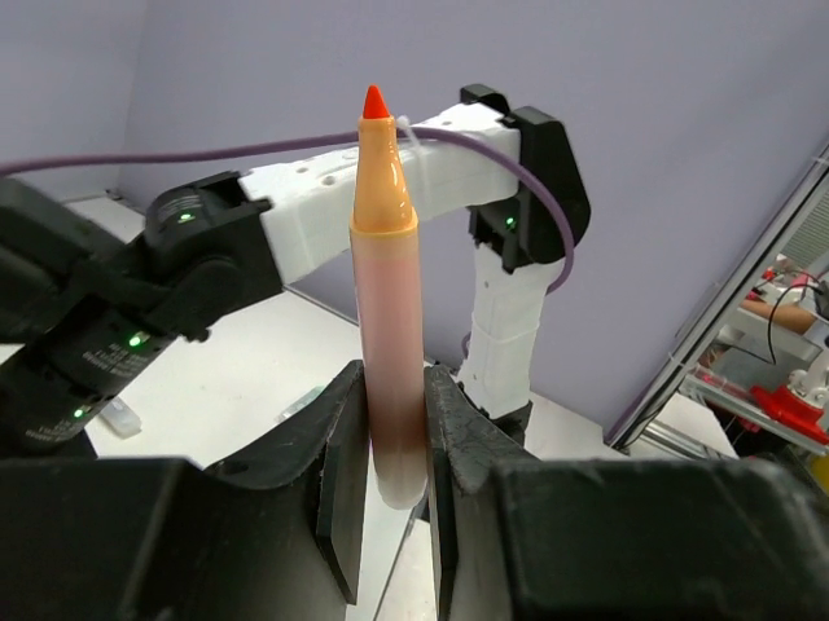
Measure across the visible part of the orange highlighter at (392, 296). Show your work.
Real span ≈ 1.3 cm
Edge pixels: (358, 298), (420, 295)
Span in the image = √((420 − 358)² + (298 − 295)²) = 62 px
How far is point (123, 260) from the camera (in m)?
0.274
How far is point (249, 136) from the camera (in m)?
0.854
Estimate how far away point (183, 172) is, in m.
0.912
